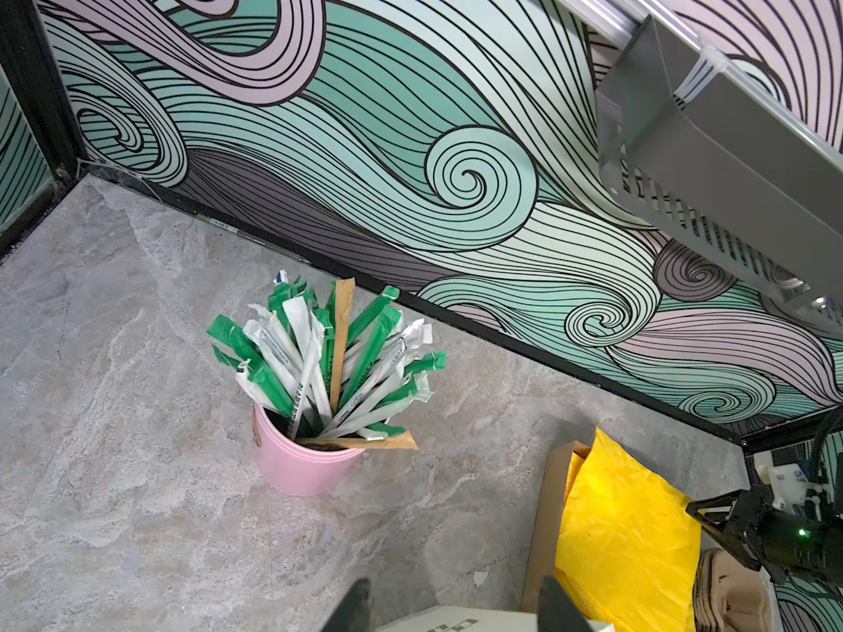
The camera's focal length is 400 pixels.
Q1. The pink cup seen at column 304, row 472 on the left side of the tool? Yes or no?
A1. yes

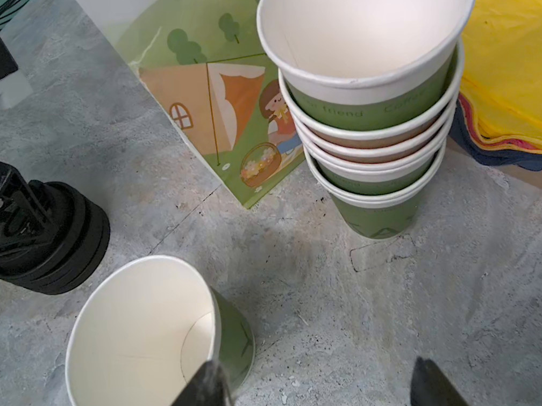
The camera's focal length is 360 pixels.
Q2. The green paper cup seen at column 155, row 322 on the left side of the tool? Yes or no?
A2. yes

